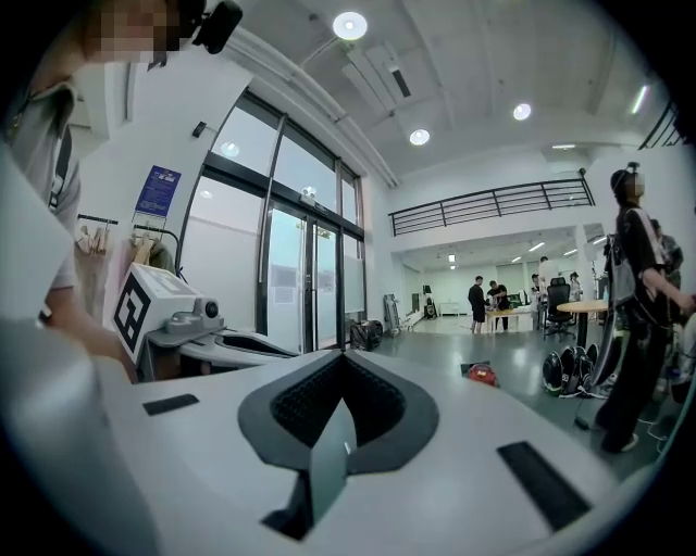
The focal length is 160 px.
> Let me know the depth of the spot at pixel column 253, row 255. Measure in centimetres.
194 cm
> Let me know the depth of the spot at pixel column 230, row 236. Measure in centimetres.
171 cm
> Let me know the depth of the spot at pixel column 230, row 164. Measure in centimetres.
165 cm
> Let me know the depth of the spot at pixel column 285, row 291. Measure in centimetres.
228 cm
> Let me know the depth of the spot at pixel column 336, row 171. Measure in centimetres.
366 cm
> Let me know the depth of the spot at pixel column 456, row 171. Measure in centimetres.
396 cm
